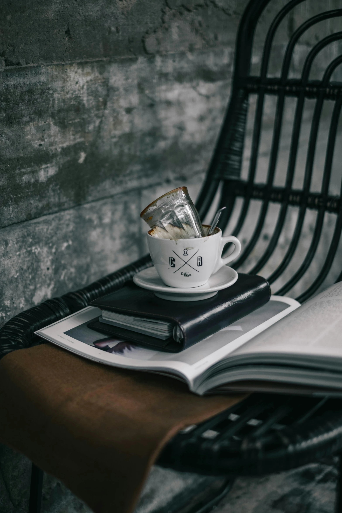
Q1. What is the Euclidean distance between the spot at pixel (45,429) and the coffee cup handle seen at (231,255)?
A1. 36.4 centimetres

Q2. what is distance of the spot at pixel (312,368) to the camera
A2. 88.2 centimetres

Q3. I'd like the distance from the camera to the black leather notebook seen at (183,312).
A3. 97.1 centimetres

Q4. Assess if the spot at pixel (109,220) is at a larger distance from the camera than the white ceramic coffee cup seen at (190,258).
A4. yes

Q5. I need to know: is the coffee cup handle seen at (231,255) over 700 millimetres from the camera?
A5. yes

